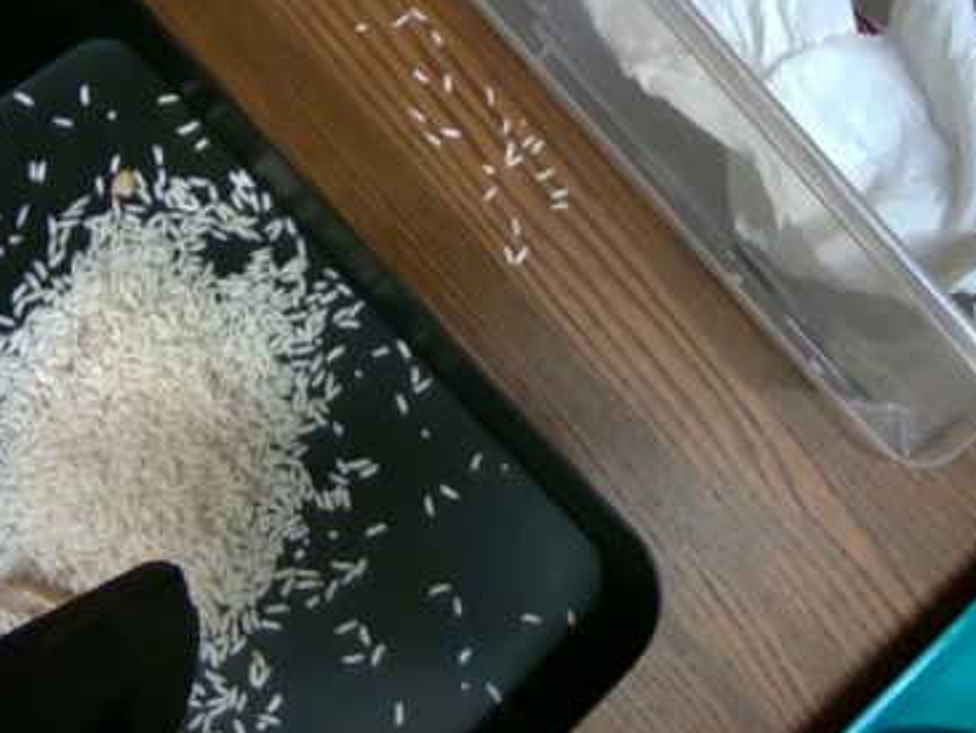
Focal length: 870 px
Could you tell me the side and height adjustment to line the gripper up with the black tray near (x=38, y=22)?

187 mm to the left, then 32 mm up

Along the gripper's pointing direction, how far is the fingertip plane from the black tray near (x=38, y=22)?

220 mm

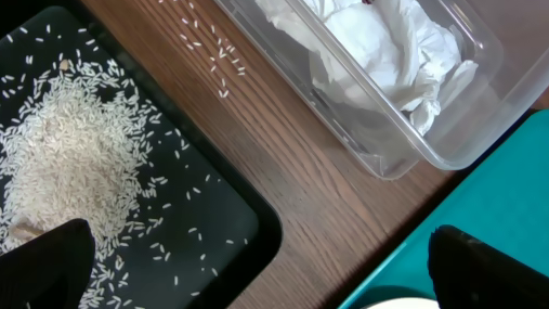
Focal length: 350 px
Could you tell me the side and height adjustment to line the gripper up with the black tray near (x=29, y=0)?

186 mm to the left, then 33 mm up

Along the gripper's pointing direction, how far is the fingertip plane from the black tray near (x=29, y=0)?

218 mm

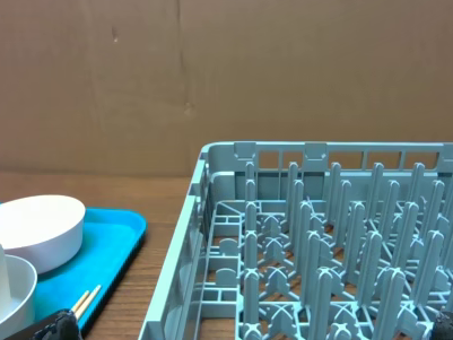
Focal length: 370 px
Along the gripper's pointing direction, how far is the fingertip plane from the bowl near (x=36, y=221)?

312 mm

